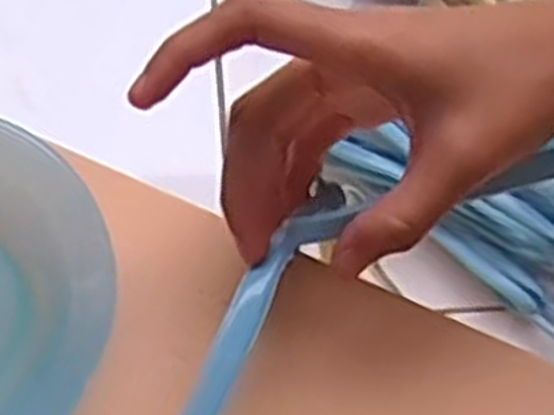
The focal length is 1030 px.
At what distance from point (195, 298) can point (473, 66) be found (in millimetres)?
122

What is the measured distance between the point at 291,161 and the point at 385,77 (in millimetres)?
61

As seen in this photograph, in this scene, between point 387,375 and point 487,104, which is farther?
point 387,375

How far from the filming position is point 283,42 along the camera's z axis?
30.0cm

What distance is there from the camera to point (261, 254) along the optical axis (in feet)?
1.09

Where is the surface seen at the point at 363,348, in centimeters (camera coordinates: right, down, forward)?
(2.9, 4.7, 33.9)

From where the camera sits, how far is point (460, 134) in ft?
0.99

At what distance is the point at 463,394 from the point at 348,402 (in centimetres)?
3.7

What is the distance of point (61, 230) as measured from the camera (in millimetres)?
346

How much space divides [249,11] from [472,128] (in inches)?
2.87

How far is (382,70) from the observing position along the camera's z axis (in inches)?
11.80

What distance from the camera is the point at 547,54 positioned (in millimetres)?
304

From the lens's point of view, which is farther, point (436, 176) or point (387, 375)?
point (387, 375)

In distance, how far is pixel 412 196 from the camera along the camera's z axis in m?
0.30

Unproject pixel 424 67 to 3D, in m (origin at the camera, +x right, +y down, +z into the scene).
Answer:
(0.043, -0.040, 0.299)

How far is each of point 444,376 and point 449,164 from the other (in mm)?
77

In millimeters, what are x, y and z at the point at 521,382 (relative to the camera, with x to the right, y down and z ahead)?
(80, 57, 337)

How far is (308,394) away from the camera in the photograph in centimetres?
33.8

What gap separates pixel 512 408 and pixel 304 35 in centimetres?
14.0

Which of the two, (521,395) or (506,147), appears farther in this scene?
(521,395)

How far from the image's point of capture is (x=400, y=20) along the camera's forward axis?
30.1 centimetres
